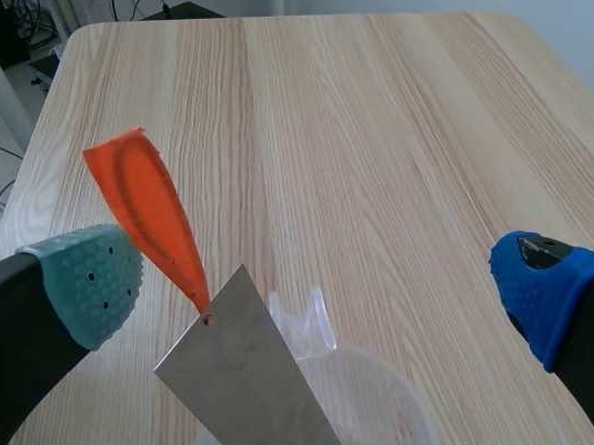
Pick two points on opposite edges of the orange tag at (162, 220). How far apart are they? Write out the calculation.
Physical span ~ 1.3 cm
Edges: (130, 238), (183, 210)
Span in pixels = sqrt((183 - 130)**2 + (238 - 210)**2) = 60 px
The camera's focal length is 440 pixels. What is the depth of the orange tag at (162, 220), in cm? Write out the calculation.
Distance from the camera = focal length * physical span / span in pixels = 440 * 1.3 / 60 = 9.5 cm
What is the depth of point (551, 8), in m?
0.674
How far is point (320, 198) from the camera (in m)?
0.371
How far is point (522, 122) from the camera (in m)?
0.461
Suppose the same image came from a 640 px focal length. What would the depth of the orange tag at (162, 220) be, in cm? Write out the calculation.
Distance from the camera = focal length * physical span / span in pixels = 640 * 1.3 / 60 = 13.9 cm
